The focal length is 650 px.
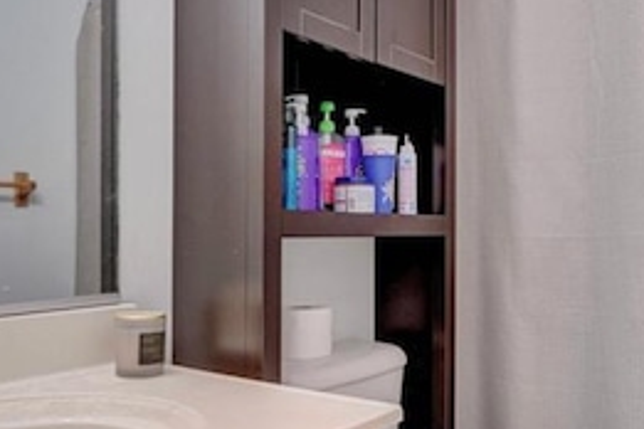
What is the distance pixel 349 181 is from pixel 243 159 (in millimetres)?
337

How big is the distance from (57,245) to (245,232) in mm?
317

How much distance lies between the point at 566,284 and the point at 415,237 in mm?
369

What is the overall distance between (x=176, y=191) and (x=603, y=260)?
0.96 m

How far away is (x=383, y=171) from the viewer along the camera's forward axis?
4.64ft

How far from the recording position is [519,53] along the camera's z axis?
1579mm

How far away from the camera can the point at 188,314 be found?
117 centimetres

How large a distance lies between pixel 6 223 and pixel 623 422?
1313 millimetres

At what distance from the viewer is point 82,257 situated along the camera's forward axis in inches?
45.0

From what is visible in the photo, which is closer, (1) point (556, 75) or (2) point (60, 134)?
(2) point (60, 134)

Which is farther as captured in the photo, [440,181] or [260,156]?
[440,181]

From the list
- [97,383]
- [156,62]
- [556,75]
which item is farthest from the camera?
[556,75]

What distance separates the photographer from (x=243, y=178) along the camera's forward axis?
1100 mm

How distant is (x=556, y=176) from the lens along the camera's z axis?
153 centimetres

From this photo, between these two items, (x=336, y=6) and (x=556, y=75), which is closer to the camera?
(x=336, y=6)

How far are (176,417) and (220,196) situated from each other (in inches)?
15.8

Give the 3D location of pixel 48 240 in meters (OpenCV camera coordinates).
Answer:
(-0.45, 0.04, 1.10)

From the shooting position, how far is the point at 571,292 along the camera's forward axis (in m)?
1.50

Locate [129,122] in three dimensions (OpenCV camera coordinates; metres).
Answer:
(-0.34, -0.16, 1.19)

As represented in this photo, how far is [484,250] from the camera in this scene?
1622 mm

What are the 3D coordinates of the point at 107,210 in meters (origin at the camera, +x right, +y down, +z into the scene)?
(-0.38, -0.01, 1.16)

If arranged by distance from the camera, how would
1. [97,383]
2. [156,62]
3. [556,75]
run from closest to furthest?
[97,383] < [156,62] < [556,75]

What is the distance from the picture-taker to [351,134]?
55.9 inches
